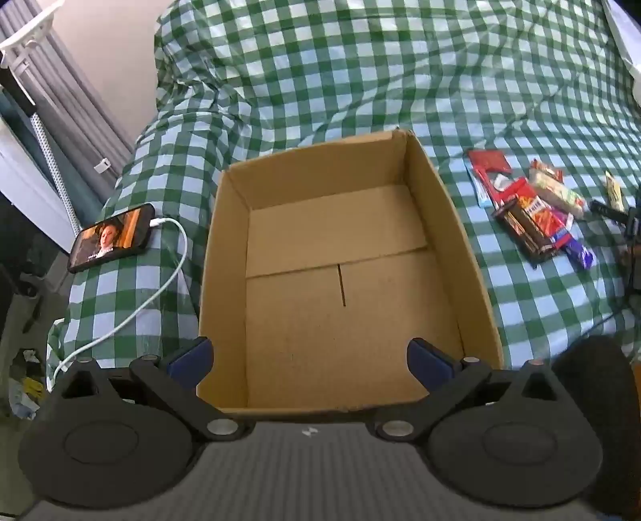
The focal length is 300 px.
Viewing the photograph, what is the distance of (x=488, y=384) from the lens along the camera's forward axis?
7.8 centimetres

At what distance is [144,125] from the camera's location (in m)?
0.826

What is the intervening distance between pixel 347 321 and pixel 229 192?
24.6 cm

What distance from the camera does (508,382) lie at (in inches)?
2.95

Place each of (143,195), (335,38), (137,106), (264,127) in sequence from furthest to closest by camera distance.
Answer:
(137,106) > (264,127) > (335,38) > (143,195)

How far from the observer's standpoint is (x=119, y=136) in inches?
31.41

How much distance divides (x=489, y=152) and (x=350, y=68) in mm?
335

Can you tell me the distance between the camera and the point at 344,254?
1.343ft

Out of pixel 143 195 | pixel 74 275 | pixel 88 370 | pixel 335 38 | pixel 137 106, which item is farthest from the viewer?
pixel 137 106

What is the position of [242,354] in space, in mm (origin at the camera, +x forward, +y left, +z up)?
(356, 86, -108)

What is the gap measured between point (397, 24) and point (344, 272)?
53.5 centimetres

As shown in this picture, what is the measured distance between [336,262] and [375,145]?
6.87 inches

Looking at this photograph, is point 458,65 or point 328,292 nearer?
point 328,292

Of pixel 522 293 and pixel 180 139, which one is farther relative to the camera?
pixel 180 139

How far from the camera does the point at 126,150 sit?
83.9 centimetres

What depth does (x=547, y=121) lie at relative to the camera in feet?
1.543

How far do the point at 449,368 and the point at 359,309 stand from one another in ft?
0.887

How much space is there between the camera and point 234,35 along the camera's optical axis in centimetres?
48.0

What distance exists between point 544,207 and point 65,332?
27.93 inches

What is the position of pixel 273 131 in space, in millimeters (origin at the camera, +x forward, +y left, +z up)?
(616, 86, 305)

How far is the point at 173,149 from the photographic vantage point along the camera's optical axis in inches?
17.76

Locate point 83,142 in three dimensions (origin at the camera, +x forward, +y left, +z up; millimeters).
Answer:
(585, 630, 346)
